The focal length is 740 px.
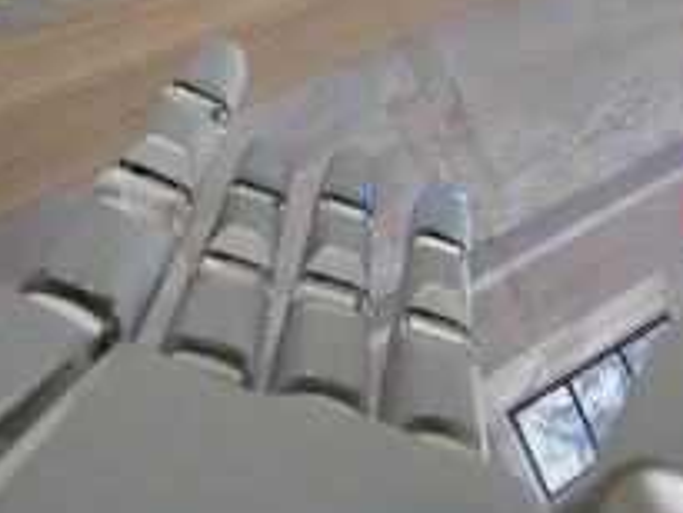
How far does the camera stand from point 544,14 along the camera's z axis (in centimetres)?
66.3

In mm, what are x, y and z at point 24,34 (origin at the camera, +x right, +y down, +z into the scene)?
(-139, -91, 329)

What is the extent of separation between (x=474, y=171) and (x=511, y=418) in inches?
7.40

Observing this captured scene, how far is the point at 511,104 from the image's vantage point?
0.637m

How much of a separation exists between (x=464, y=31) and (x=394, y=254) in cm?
20.1

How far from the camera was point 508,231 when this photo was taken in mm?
611

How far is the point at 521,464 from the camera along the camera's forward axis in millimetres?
580

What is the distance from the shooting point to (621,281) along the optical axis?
2.041ft

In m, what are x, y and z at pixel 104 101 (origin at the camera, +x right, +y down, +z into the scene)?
(-0.139, -0.085, 0.441)

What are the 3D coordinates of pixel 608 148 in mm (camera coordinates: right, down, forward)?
(238, -90, 645)

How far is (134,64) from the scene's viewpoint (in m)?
0.414

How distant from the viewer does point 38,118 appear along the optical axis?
417 mm

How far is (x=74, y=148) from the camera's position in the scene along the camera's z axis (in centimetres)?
48.9

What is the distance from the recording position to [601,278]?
0.619m
